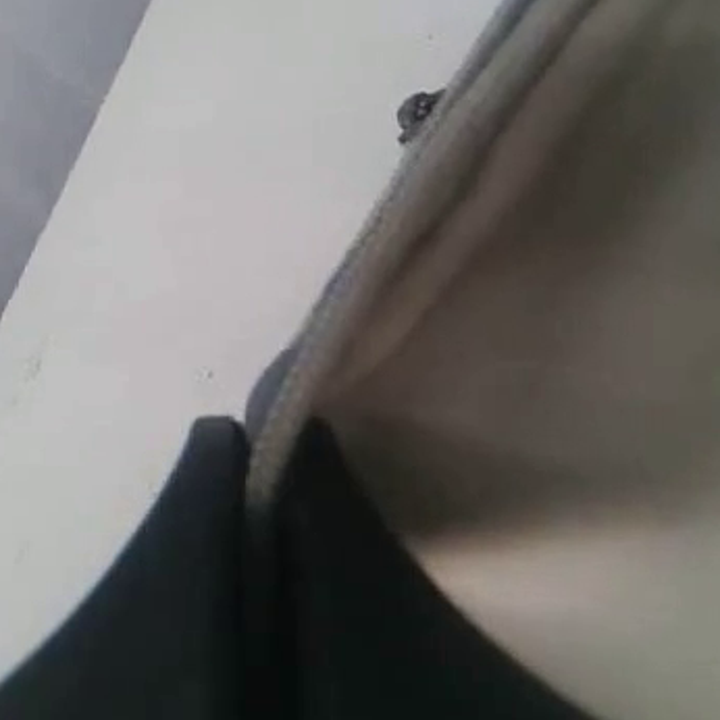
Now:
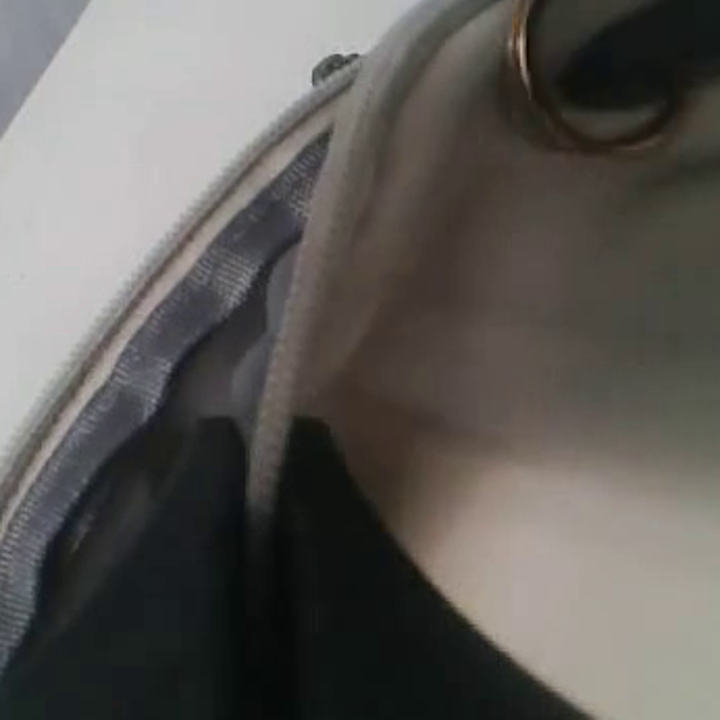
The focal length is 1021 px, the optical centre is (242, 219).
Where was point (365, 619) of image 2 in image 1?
on the gripper
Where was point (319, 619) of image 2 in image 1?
on the gripper
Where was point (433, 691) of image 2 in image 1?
on the gripper
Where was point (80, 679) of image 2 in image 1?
on the gripper
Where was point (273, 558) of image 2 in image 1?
on the gripper
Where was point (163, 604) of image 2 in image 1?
on the gripper
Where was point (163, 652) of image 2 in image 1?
on the gripper
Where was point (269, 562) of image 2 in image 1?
on the gripper
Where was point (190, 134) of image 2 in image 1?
[223, 196]
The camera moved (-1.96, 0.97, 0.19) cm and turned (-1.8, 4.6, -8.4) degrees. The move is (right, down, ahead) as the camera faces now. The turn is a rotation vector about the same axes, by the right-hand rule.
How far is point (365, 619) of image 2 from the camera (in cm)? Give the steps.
Match in image 1: it moves with the camera, so can't triangulate
Estimated depth ≈ 7.7 cm
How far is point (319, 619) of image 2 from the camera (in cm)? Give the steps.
Match in image 1: it moves with the camera, so can't triangulate
Estimated depth ≈ 7.7 cm
